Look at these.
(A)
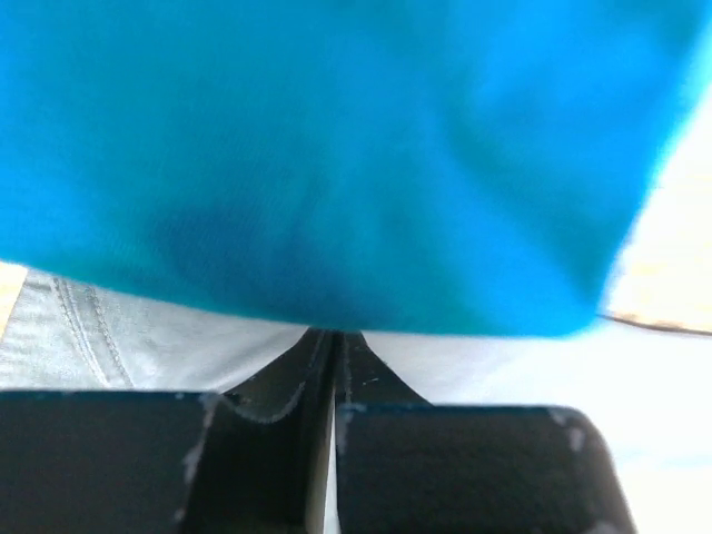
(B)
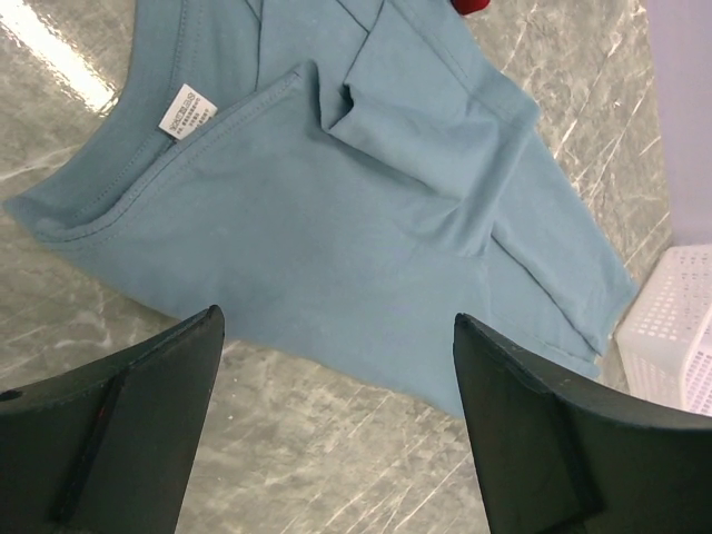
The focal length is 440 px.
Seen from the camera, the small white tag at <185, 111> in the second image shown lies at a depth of 8.5 inches.
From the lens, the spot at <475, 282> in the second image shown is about 15.8 inches away.
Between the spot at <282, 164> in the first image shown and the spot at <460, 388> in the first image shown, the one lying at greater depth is the spot at <460, 388> in the first image shown.
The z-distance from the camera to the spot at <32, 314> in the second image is 7.9 inches.
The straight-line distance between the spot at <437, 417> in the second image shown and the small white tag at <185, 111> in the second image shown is 13.6 inches.
